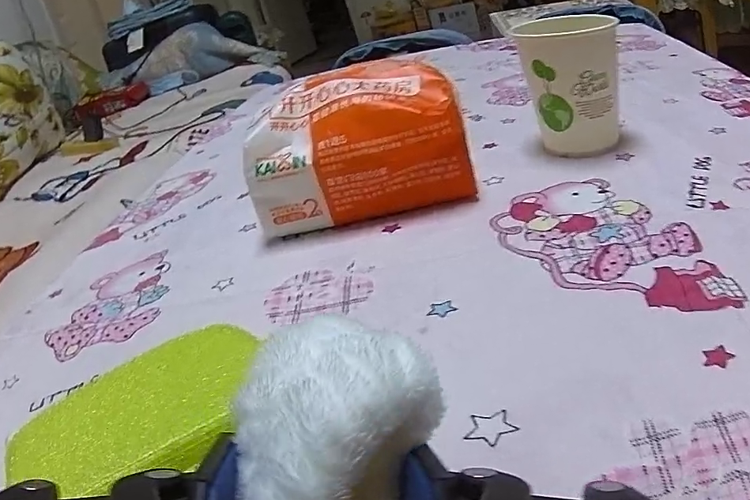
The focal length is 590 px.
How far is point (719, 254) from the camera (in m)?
0.177
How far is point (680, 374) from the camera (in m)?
0.140
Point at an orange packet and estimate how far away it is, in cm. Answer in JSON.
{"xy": [371, 139], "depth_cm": 25.2}
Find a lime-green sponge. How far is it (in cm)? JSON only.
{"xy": [160, 410], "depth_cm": 16.8}
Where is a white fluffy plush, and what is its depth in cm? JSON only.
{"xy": [367, 410], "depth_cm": 10.2}
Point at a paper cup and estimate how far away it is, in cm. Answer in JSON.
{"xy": [564, 53], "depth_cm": 25.1}
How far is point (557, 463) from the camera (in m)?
0.131
